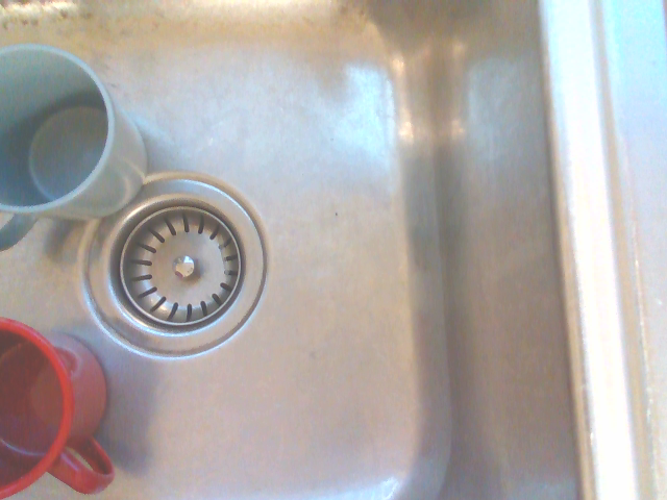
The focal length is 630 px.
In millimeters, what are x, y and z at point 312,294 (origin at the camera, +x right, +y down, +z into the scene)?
(-12, 25, 374)

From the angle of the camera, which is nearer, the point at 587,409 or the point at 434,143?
the point at 587,409

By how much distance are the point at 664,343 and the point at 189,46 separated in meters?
0.313

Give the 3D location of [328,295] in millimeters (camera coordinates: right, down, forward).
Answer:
(-3, 26, 374)

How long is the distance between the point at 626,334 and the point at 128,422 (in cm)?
28.2

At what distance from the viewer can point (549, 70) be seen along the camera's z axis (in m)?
0.213

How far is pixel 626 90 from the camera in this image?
20.8cm

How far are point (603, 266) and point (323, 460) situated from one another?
225 mm

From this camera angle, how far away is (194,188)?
1.255 ft

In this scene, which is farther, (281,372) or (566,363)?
(281,372)

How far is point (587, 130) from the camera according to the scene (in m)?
0.206

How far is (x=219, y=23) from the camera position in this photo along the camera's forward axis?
388mm

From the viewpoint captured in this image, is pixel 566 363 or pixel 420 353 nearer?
pixel 566 363

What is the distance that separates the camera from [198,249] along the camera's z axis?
386 millimetres

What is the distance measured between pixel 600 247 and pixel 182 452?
266 mm

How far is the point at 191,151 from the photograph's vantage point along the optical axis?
383mm

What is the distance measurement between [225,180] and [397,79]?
4.80 inches

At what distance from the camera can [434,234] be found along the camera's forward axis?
14.90 inches

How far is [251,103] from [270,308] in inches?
4.93

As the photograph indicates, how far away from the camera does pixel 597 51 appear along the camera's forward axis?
20.9 centimetres

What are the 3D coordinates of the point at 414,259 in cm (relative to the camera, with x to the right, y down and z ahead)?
(4.8, 0.5, 37.6)
